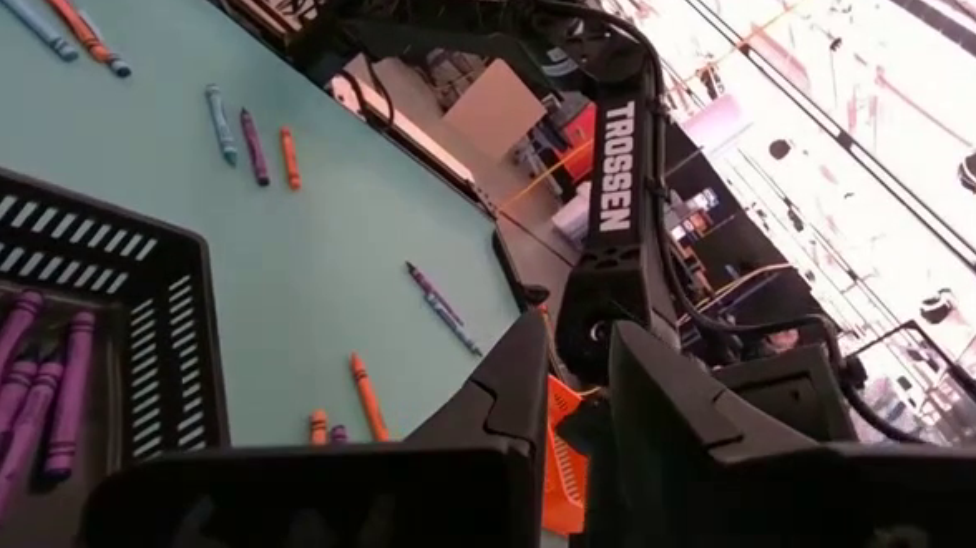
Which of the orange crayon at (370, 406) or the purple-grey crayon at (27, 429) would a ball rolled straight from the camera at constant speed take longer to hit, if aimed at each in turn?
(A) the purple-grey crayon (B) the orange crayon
B
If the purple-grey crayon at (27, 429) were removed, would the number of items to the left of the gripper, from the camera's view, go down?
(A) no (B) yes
B
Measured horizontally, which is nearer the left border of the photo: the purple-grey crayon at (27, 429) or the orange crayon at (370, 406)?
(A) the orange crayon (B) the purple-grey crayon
B
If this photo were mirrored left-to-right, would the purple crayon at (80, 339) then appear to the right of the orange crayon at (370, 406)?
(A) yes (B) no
A
